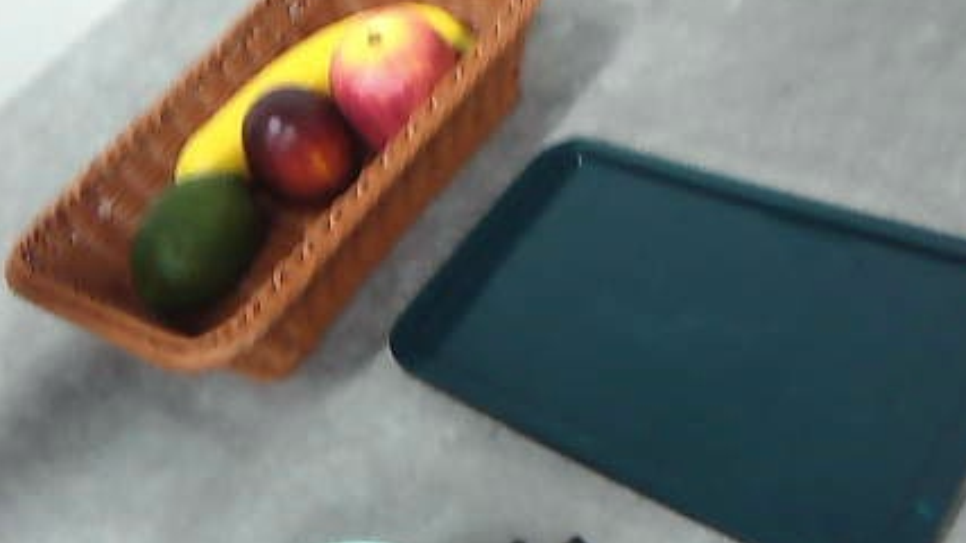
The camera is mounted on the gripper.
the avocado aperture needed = 7.5 cm
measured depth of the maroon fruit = 53.2 cm
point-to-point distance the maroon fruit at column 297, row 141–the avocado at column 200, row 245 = 7.4 cm
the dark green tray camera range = 43.3 cm
